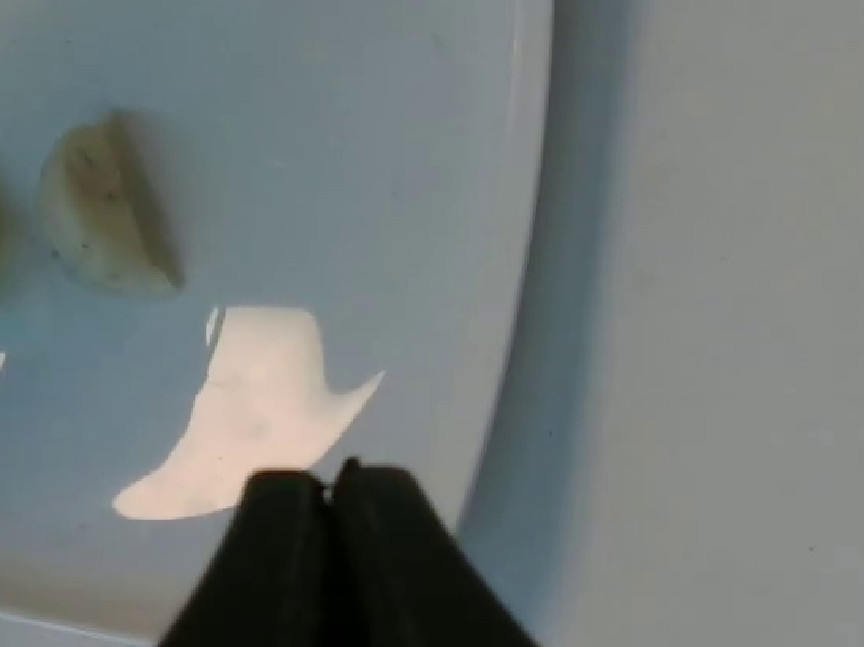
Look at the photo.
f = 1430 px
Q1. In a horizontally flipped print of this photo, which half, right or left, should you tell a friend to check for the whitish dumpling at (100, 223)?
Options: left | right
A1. right

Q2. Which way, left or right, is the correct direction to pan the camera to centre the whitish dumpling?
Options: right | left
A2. left

